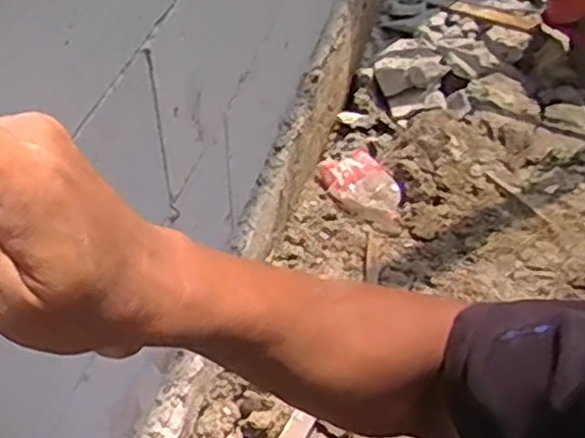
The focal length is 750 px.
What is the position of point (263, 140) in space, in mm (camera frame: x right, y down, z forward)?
(-43, -114, 1095)

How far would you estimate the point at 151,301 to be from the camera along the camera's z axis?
0.995ft

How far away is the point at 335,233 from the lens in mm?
1269

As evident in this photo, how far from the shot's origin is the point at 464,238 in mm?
1243

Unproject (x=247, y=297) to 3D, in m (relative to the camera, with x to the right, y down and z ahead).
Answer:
(-0.021, 0.036, 0.346)

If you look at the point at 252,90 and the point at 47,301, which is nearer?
the point at 47,301

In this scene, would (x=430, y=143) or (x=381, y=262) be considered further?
(x=430, y=143)

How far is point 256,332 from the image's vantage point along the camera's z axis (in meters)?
0.349

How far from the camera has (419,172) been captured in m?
1.321

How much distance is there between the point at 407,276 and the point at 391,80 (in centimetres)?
46.7

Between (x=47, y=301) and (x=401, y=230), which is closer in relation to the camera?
(x=47, y=301)

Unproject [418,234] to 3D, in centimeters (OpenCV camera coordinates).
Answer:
(20.9, 2.5, 125.2)

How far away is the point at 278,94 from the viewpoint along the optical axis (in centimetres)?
117.5

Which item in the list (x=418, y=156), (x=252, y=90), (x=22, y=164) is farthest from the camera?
(x=418, y=156)

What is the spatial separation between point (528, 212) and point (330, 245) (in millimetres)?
342

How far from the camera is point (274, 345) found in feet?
1.182

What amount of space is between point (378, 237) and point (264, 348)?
90.4 centimetres

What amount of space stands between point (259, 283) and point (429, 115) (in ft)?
3.671

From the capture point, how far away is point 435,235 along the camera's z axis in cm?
124.8

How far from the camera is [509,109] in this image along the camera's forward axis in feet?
4.724

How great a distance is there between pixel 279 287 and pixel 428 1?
145.4cm

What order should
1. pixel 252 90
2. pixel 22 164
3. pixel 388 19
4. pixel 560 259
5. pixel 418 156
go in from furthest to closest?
pixel 388 19
pixel 418 156
pixel 560 259
pixel 252 90
pixel 22 164

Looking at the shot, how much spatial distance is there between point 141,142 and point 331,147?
79.1 cm
